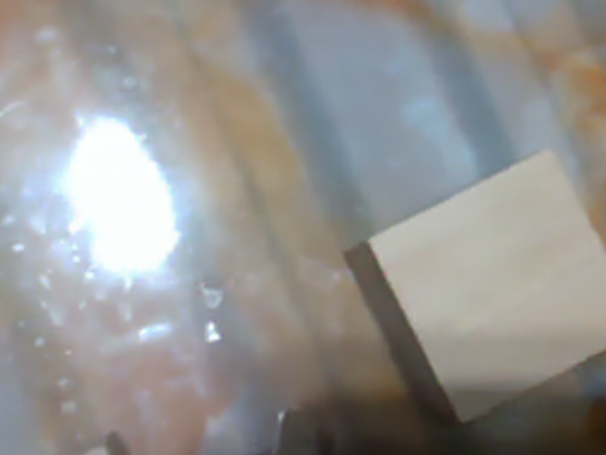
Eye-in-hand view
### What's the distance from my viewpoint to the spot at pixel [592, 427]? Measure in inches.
The camera is 11.9 inches from the spot at pixel [592, 427].

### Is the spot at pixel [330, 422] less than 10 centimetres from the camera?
no

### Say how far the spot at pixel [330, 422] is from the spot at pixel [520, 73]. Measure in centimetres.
I get 11.2 centimetres.

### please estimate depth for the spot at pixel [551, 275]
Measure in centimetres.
The camera is 25.6 centimetres from the spot at pixel [551, 275].

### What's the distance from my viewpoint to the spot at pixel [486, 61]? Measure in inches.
Maybe 12.1 inches.

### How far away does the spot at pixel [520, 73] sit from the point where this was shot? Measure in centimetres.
Depth: 30.9 centimetres.

